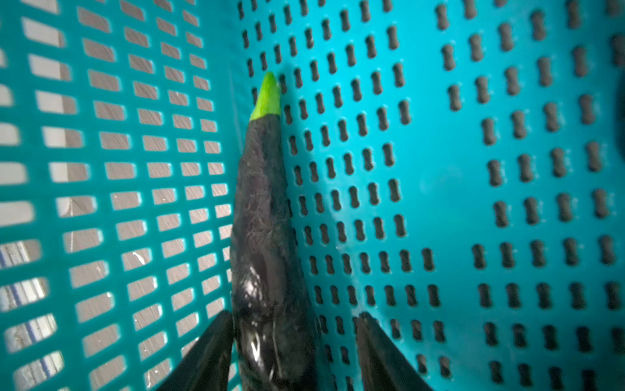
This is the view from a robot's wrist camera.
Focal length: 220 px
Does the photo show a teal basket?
Yes
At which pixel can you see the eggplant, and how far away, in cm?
(264, 220), 10.1 cm
